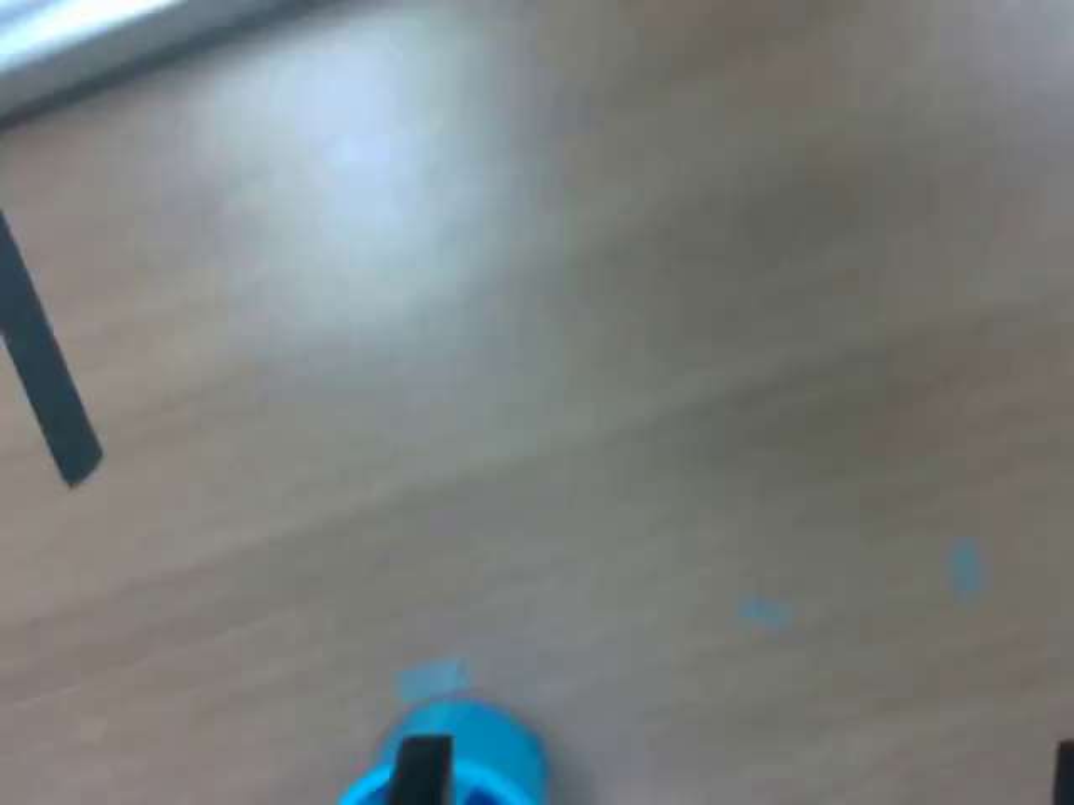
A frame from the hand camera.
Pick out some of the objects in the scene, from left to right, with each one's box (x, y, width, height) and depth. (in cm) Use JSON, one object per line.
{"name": "black tape strip", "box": [0, 213, 102, 273], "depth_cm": 48.1}
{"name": "blue plastic cup", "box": [339, 698, 210, 107], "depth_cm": 45.7}
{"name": "blue tape piece", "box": [396, 657, 74, 47], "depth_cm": 49.9}
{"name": "blue tape piece", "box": [735, 597, 54, 32], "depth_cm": 48.3}
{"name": "blue tape piece", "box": [948, 538, 39, 57], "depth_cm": 47.3}

